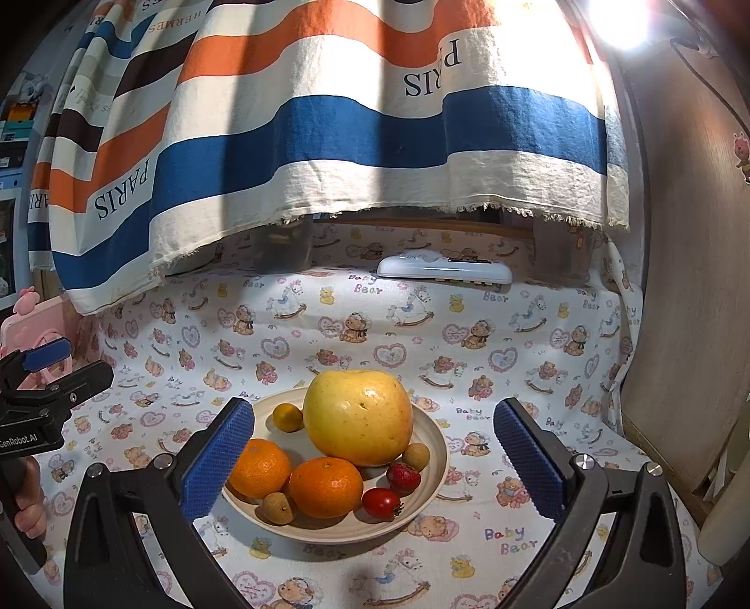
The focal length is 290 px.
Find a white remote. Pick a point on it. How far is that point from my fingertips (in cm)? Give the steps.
Where the fingertips would meet: pixel (377, 395), depth ~ 12.9 cm
White remote: pixel (442, 271), depth ~ 27.6 cm
Ahead = object depth - fingertip depth = 27.6 - 12.9 = 14.7 cm
Right of the fingertips ~ 6.5 cm
Down from the fingertips ~ -8.1 cm
Straight-line distance = sqrt(ahead**2 + right**2 + down**2) = sqrt(14.7**2 + 6.5**2 + (-8.1)**2) = 18.0 cm
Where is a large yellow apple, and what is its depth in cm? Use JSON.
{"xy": [358, 424], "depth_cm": 18.5}
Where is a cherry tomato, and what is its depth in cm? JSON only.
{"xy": [381, 503], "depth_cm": 16.0}
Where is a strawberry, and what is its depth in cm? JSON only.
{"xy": [402, 477], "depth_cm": 18.3}
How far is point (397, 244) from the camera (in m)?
0.397
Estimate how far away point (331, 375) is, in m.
0.211
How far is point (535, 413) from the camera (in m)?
0.299
